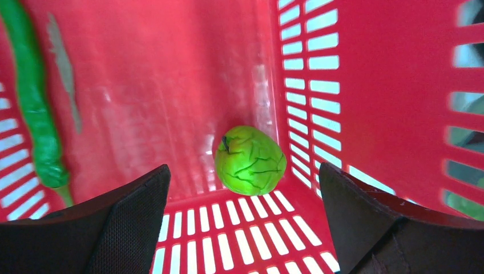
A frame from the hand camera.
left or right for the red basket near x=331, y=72 right
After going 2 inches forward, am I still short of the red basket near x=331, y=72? Yep
